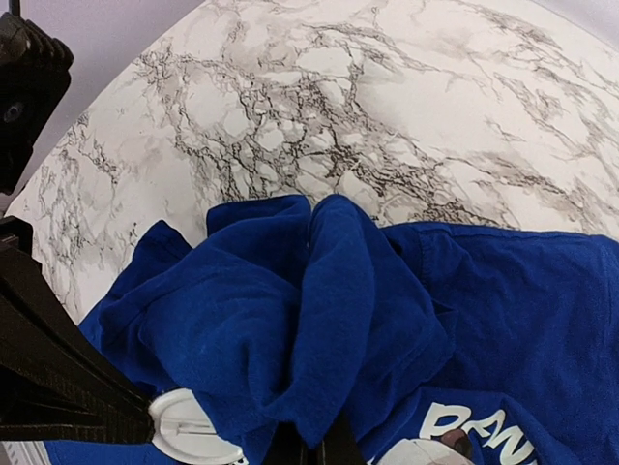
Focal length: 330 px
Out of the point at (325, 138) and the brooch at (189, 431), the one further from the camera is the point at (325, 138).
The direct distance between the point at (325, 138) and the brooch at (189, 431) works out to 22.3 centimetres.
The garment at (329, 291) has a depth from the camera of 11.0 centimetres.
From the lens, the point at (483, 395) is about 14.7 centimetres away.
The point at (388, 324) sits 13.5 centimetres from the camera.
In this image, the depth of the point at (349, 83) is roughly 27.1 centimetres.
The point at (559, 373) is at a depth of 15.5 centimetres.
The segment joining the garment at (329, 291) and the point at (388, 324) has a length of 4.2 centimetres.
